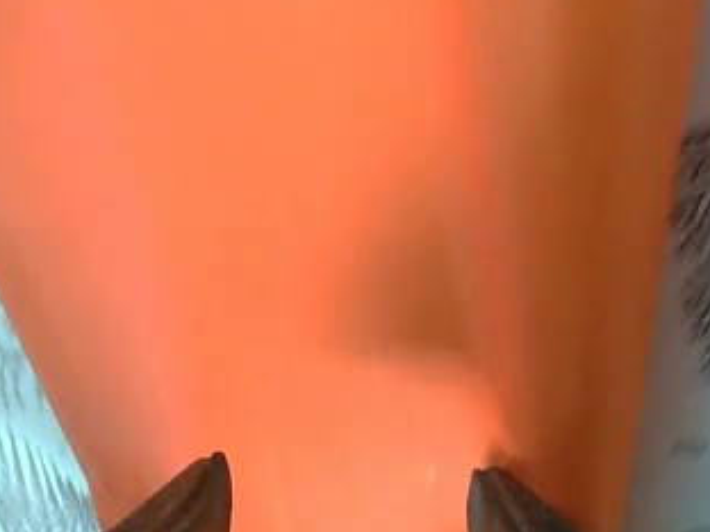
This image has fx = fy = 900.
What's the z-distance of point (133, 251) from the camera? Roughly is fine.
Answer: 22 cm.
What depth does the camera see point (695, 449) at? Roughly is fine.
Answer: 12 cm.
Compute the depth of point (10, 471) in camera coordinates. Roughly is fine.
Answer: 38 cm.
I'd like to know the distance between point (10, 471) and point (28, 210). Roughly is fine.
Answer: 18 cm.
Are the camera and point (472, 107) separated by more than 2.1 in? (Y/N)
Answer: Y.
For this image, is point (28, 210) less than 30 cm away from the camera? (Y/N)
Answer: Y.
